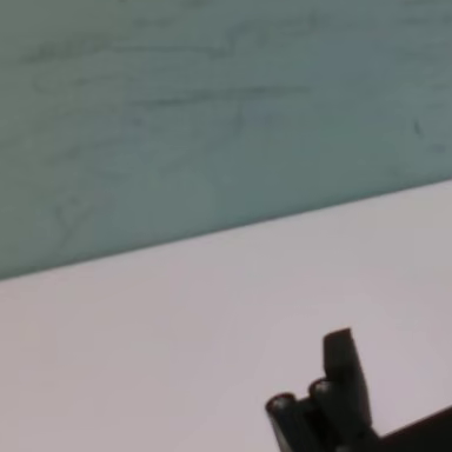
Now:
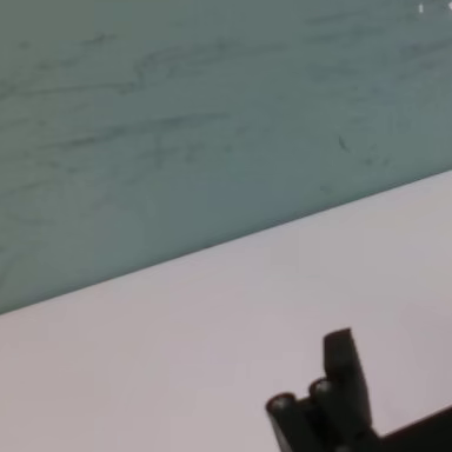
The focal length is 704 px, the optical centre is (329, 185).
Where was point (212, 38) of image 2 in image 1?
[305, 10]
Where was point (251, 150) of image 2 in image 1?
[328, 126]
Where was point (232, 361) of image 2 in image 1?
[314, 333]
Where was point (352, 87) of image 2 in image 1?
[434, 73]
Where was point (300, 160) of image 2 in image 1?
[374, 141]
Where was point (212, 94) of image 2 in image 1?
[298, 67]
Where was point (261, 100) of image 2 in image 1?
[345, 77]
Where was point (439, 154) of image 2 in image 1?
out of view
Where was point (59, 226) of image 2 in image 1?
[134, 183]
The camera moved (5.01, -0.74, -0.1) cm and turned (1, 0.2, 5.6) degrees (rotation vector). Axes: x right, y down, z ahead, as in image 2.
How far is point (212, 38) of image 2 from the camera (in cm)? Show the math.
Match in image 1: (305, 10)
Lens distortion: small
Corrected for the turn = (305, 10) rotated by (-1, -0.2, -5.6) degrees = (286, 26)
Shift in x = 286 - 212 = 74 px
Pixels from centre = 286 - 329 = -43 px
Depth = (focal length * move right - pixels from centre * move ahead) / shift = (704 * 5.01 - (-43) * (-0.1)) / 74 = (3527.04 - 4.3) / 74 = 3522.74 / 74 = 47.6 cm
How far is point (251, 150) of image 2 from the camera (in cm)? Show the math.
Match in image 1: (328, 126)
Lens distortion: small
Corrected for the turn = (328, 126) rotated by (-1, -0.2, -5.6) degrees = (320, 139)
Shift in x = 320 - 251 = 69 px
Pixels from centre = 320 - 329 = -9 px
Depth = (focal length * move right - pixels from centre * move ahead) / shift = (704 * 5.01 - (-9) * (-0.1)) / 69 = (3527.04 - 0.9) / 69 = 3526.14 / 69 = 51.1 cm
